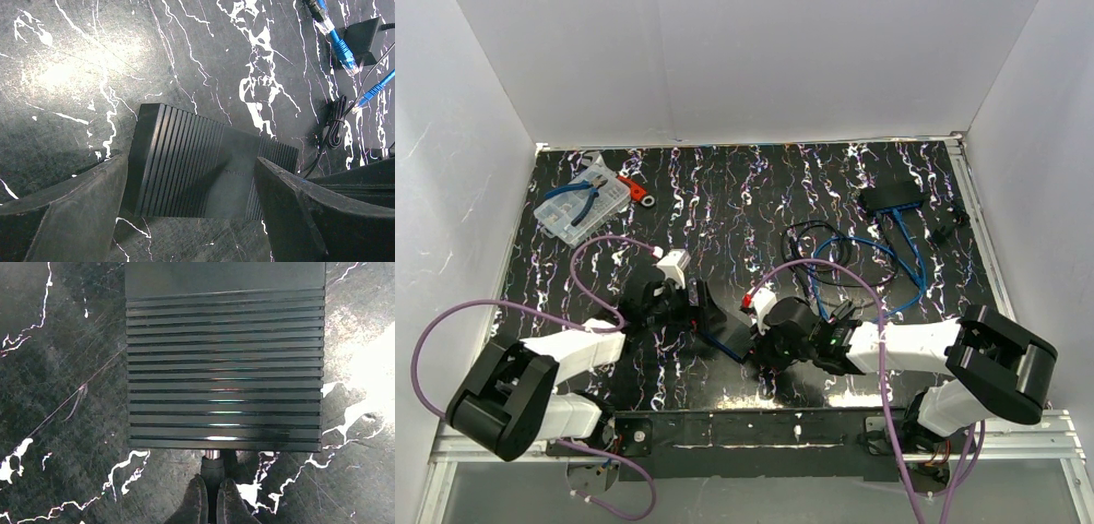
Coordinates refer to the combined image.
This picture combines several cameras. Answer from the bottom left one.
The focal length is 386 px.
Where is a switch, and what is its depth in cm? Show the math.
Pixel: (224, 355)
Endpoints: (126, 337), (323, 337)
Span in the image = 323 − 126 = 197 px
Actual span ≈ 6.1 cm
Depth = focal length × actual span ÷ span in the image = 386 × 6.1 ÷ 197 = 12.0 cm
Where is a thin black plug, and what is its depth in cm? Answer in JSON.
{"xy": [212, 469], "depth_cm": 13.8}
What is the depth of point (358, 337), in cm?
13.8
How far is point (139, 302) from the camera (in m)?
0.12
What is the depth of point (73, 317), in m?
0.16
